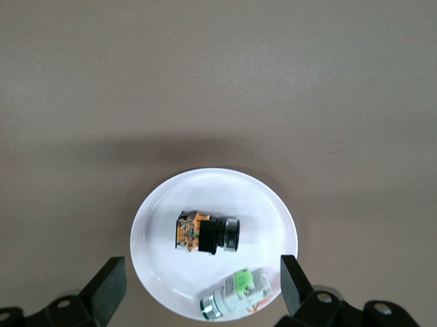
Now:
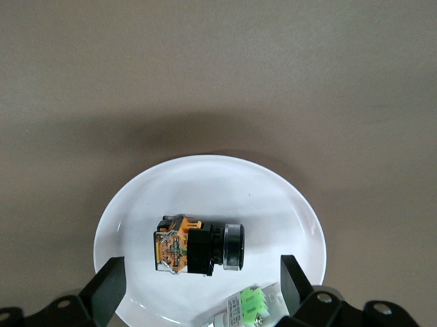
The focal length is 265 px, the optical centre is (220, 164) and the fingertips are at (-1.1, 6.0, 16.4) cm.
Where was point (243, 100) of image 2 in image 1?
[242, 131]
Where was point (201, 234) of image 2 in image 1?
[209, 223]
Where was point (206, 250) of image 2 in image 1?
[212, 235]
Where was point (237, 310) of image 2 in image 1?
[231, 285]
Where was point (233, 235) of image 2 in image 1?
[231, 226]
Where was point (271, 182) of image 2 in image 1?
[261, 191]
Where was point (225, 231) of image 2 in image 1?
[226, 224]
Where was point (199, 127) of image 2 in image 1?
[210, 148]
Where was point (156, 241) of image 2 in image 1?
[178, 226]
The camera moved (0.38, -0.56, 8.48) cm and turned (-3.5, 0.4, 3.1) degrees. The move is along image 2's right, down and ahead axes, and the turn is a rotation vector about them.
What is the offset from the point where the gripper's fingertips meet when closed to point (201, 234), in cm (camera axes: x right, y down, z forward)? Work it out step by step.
Same point in image 1: (209, 223)
Lens distortion: small
Corrected for the turn = (209, 223) rotated by (3.5, -0.4, -3.1) degrees = (210, 207)
Shift in y = 207 - 234 = -27 px
Pixels from centre = 207 - 164 = 43 px
Depth = (focal length * move down - pixels from centre * move ahead) / shift = (265 * (-0.56) - 43 * 8.48) / (-27) = (-148.4 - 364.64) / (-27) = -513.04 / (-27) = 19.0 cm
Right of the camera = (x - centre x) * depth / focal length = (201 - 220) * 19.0 / 265 = -1.4 cm
Down from the camera = (y - centre y) * depth / focal length = (234 - 164) * 19.0 / 265 = 5.0 cm
Offset = (right, down, depth) - fingertips = (-1.4, 5.0, 19.0) - (-1.1, 6.0, 16.4) = (-0.3, -1.0, 2.6) cm
Would closing now pinch that exact spot? no
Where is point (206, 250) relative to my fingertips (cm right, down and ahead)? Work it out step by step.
Same point in image 1: (212, 235)
Lens distortion: small
Corrected for the turn = (212, 235) rotated by (3.5, -0.4, -3.1) degrees = (214, 218)
Shift in y = 218 - 250 = -32 px
Pixels from centre = 218 - 164 = 54 px
Depth = (focal length * move down - pixels from centre * move ahead) / shift = (265 * (-0.56) - 54 * 8.48) / (-32) = (-148.4 - 457.92) / (-32) = -606.32 / (-32) = 18.9 cm
Right of the camera = (x - centre x) * depth / focal length = (206 - 220) * 18.9 / 265 = -1.0 cm
Down from the camera = (y - centre y) * depth / focal length = (250 - 164) * 18.9 / 265 = 6.1 cm
Offset = (right, down, depth) - fingertips = (-1.0, 6.1, 18.9) - (-1.1, 6.0, 16.4) = (0.1, 0.1, 2.5) cm
Would closing now pinch that exact spot? no
